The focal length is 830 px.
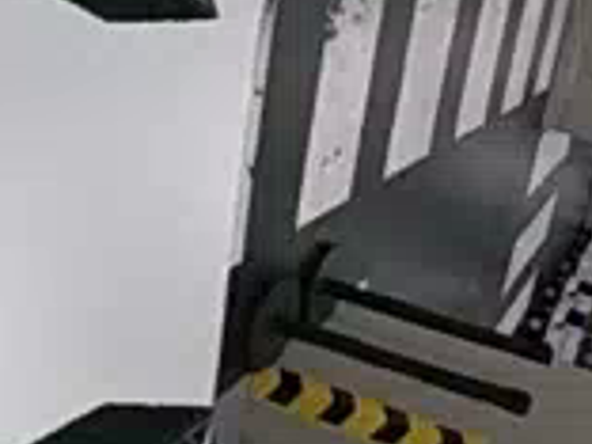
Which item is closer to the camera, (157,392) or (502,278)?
(157,392)

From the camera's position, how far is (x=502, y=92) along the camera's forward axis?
4.817 m

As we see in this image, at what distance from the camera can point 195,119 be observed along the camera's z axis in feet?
2.086

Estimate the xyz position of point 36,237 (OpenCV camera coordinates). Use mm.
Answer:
(-146, 9, 530)

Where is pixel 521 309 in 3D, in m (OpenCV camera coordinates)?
(2.472, 0.969, 8.818)

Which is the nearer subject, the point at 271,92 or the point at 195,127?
the point at 195,127

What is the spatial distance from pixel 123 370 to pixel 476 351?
2746 millimetres

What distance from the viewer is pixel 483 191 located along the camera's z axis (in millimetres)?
5222

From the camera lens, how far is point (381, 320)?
3.316 m

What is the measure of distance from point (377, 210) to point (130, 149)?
2.904 metres

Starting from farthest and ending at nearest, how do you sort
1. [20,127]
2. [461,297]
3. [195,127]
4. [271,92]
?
[461,297]
[271,92]
[195,127]
[20,127]

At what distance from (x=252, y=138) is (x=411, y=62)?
45.93 inches

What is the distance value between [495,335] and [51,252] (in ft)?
8.166

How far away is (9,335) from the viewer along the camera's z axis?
53.8 centimetres

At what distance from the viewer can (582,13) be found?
6338 millimetres

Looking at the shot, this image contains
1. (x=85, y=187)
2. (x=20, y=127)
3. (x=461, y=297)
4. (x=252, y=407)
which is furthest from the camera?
(x=461, y=297)

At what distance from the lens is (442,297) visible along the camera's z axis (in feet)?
16.418

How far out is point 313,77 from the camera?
2552 mm

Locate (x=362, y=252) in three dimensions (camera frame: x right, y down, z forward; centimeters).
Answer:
(28.3, 12.5, 344.1)

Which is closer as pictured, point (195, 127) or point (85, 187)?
point (85, 187)

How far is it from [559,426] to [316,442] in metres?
0.819

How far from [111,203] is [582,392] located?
106.99 inches

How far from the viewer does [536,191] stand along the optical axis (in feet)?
23.712
